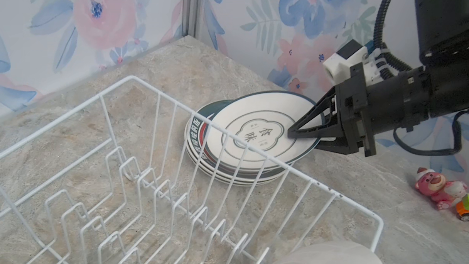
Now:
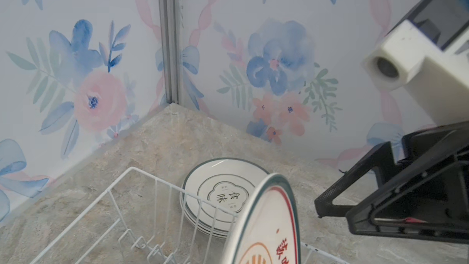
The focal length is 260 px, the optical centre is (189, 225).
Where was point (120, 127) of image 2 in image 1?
[126, 52]
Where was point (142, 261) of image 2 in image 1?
[132, 195]
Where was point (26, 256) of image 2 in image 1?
[0, 169]
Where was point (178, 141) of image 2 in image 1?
[189, 77]
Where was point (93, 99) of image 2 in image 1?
[96, 6]
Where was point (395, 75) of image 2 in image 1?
moved
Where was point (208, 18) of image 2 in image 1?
out of view
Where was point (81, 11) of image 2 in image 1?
out of view
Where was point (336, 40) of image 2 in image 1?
out of view
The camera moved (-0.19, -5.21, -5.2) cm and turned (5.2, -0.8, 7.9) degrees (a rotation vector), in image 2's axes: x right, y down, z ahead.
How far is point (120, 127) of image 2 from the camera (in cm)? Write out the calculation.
In image 1: (126, 52)
Lens distortion: small, but non-square pixels can throw off triangulation
Estimated depth ≈ 66.9 cm
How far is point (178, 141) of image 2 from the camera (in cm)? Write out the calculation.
In image 1: (189, 77)
Lens distortion: small, but non-square pixels can throw off triangulation
Estimated depth ≈ 62.5 cm
